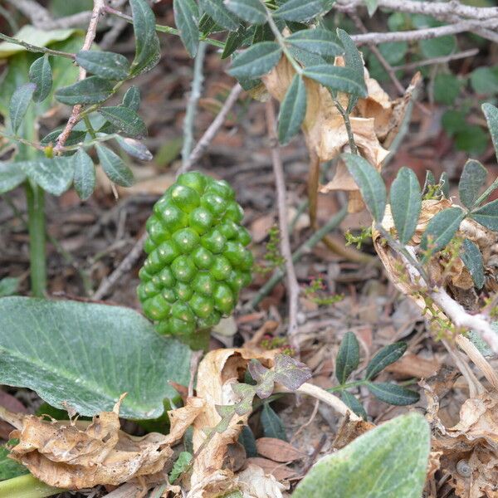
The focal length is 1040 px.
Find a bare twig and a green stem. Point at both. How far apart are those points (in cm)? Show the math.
Bare twig: pixel (283, 226), depth ≈ 57.0 cm
Green stem: pixel (36, 238), depth ≈ 60.8 cm
Difference across the image ≈ 14.4 cm
Depth difference = 60.8 − 57.0 = 3.8 cm
Total distance = √(difference across the image² + depth difference²) = √(14.4² + 3.8²) = 14.9 cm
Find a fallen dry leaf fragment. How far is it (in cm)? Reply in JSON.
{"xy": [96, 449], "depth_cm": 44.2}
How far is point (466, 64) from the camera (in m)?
0.743
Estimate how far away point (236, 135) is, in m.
0.770
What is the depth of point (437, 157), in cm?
72.1
